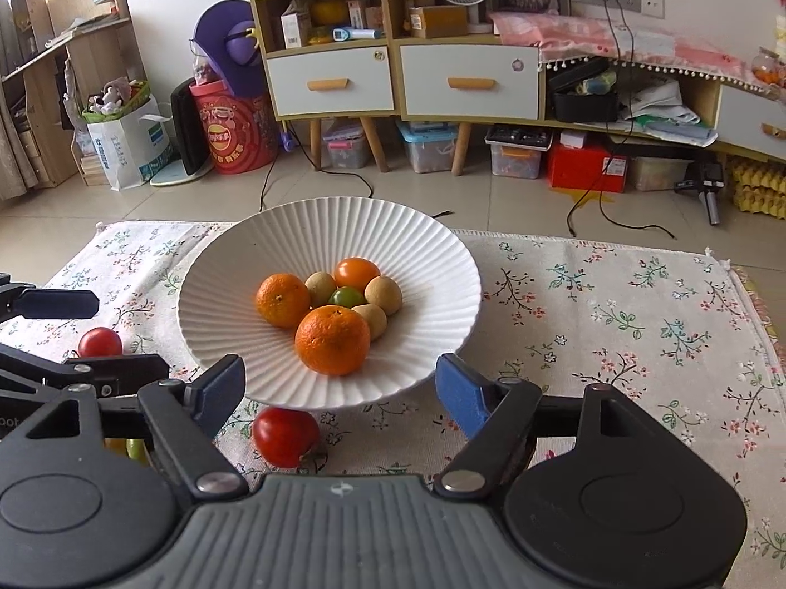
Prompt: With the white bowl at pixel (304, 237) as the fixed target, is the smooth orange fruit at pixel (332, 340) moved down or up in the image?
Response: Up

Prompt: Hey, quick question: would the smooth orange fruit at pixel (332, 340) be too wide for the gripper if the fingers open to 2 centimeters?
Response: Yes

Prompt: Image-space vertical direction needed to move the small red tomato at pixel (286, 435) onto the yellow-green fruit at pixel (382, 292): up or down?
Response: Up

Prompt: Would a robot that picked up the white bowl at pixel (304, 237) and carried it to the small red tomato at pixel (286, 435) need to move it farther from the camera or closer to the camera?
Response: Closer

